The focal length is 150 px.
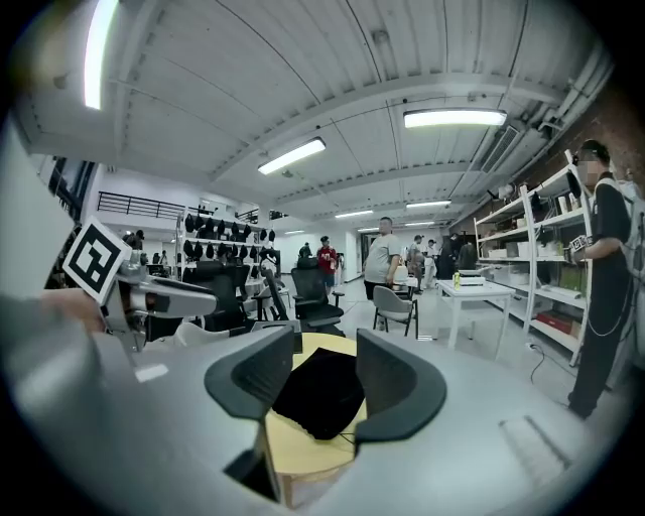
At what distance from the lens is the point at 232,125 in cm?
150.0

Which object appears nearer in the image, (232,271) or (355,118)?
(355,118)

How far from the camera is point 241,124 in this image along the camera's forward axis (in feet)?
4.993

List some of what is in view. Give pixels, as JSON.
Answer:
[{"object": "thin drawstring", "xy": [347, 434]}]

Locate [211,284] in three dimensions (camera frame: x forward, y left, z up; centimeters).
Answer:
(135.7, 120.6, -32.8)

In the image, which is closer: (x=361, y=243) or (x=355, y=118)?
(x=355, y=118)

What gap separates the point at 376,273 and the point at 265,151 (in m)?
2.435

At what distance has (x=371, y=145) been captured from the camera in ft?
6.898

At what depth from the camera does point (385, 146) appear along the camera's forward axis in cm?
209.5

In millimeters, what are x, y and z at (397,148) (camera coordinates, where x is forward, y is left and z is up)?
(2109, -1197, 1757)

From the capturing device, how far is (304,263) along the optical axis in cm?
220.5

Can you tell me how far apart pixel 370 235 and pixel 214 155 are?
15.731 ft

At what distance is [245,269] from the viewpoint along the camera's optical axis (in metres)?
2.401

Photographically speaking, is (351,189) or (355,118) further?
(351,189)

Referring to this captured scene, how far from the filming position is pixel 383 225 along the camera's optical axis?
2.034 m

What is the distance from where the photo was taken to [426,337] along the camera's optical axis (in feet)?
5.486

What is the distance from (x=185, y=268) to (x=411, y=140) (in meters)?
4.035

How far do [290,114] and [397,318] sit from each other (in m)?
2.782
